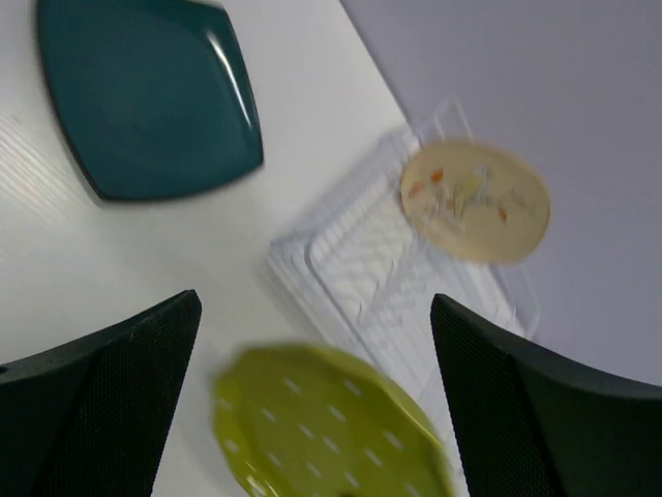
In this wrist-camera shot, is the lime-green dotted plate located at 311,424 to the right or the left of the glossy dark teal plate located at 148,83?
right
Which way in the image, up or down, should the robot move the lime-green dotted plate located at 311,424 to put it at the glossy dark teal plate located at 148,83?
up
